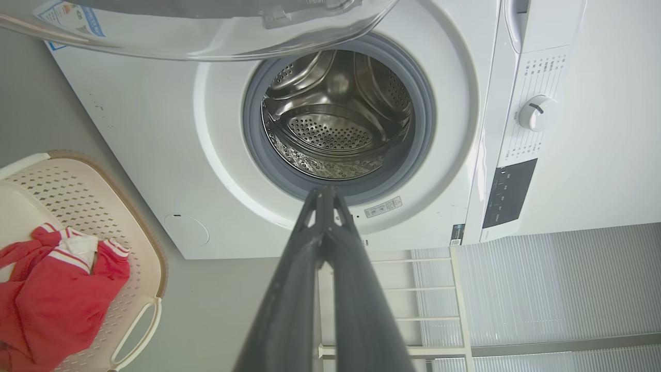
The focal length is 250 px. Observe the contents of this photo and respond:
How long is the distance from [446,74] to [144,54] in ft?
1.565

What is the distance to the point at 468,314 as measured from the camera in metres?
1.920

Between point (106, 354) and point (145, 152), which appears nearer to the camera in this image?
point (106, 354)

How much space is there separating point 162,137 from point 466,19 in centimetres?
53.6

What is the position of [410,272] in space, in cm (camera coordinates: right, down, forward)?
(65.2, 74.9, 200.3)

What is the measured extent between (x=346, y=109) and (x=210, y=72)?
1.587 ft

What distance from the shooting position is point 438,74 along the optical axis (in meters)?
0.398

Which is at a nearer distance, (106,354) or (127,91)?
(106,354)

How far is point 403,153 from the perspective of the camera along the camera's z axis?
491 millimetres

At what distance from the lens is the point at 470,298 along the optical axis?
6.380 feet

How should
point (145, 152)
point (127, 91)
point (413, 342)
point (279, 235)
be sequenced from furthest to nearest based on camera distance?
1. point (413, 342)
2. point (279, 235)
3. point (145, 152)
4. point (127, 91)

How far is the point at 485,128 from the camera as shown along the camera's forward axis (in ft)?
1.390

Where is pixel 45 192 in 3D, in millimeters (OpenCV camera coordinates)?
(-438, 23, 373)

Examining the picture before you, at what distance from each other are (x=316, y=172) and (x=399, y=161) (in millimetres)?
183

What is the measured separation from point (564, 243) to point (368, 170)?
228.3 cm

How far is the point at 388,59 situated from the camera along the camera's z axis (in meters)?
0.388

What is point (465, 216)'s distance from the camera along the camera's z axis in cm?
53.0

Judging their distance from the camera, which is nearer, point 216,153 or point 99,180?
point 99,180

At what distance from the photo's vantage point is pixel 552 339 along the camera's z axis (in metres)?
1.774

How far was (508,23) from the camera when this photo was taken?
13.40 inches

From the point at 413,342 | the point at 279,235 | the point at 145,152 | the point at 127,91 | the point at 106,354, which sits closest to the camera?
the point at 106,354

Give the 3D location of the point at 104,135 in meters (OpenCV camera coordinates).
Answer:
(-0.434, -0.083, 0.479)

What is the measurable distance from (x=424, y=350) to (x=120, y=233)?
6.915 feet
